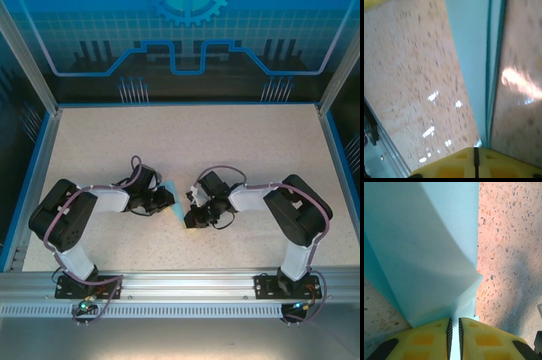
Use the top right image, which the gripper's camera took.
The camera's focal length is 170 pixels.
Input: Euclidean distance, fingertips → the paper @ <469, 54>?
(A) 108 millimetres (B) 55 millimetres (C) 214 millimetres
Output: B
